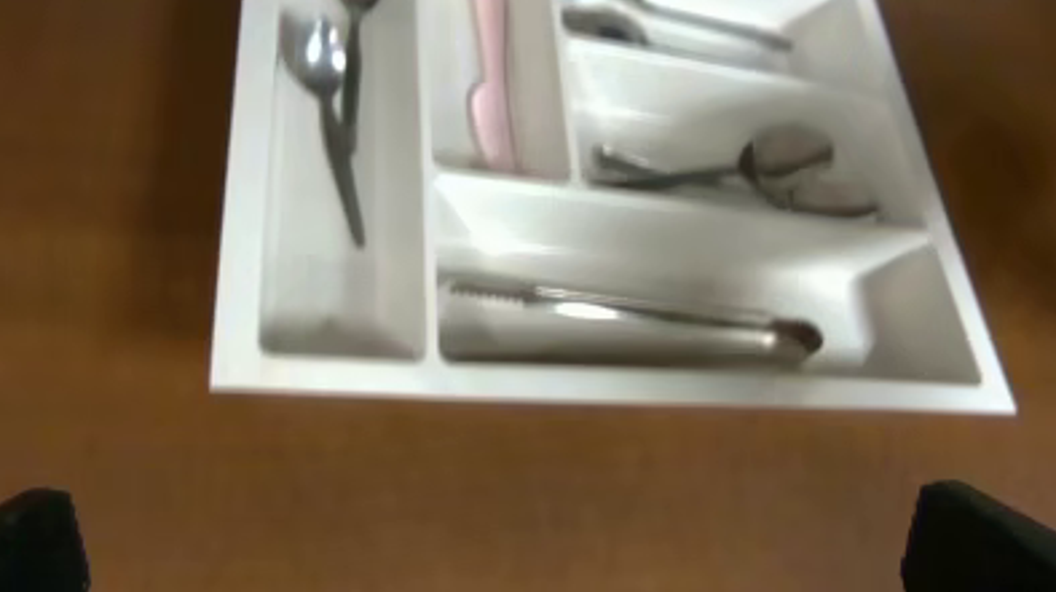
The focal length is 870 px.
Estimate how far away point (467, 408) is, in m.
0.430
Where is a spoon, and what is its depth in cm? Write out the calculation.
Location: (317, 60)
Endpoints: (305, 21), (364, 224)
Size in pixels = sqrt((364 - 305)^2 + (224 - 21)^2) = 211 px
Real size ≈ 11.3 cm
Distance from the camera = focal length * real size / size in pixels = 870 * 11.3 / 211 = 46.6 cm
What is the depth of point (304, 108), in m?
0.471
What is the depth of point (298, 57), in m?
0.465
